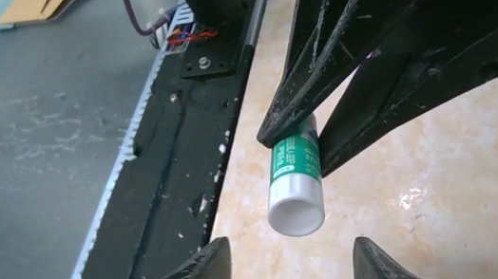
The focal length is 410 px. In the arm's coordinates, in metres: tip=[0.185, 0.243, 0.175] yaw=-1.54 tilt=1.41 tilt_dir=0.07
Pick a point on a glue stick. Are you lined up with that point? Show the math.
Glue stick: pixel (296, 213)
Going straight down, the gripper lands at: (292, 248)
Error right in the picture ~ 0.005 m
Error up in the picture ~ 0.005 m
Picture right, in the arm's axes = (cos(yaw), sin(yaw)) = (cos(-1.54), sin(-1.54)) = (0.031, -1.000)
Picture up, in the arm's axes = (-sin(yaw), cos(yaw)) = (1.000, 0.031)
Move = error right * picture right + error up * picture up = 0.005 * (0.031, -1.000) + 0.005 * (1.000, 0.031) = (0.005, -0.005) m
Target = tip + move = (0.185, 0.243) + (0.005, -0.005) = (0.190, 0.238) m
Length of the move = sqrt(0.005**2 + (-0.005)**2) = 0.007 m
Lined up (within 0.02 m)? 0.007 < 0.02, so yes
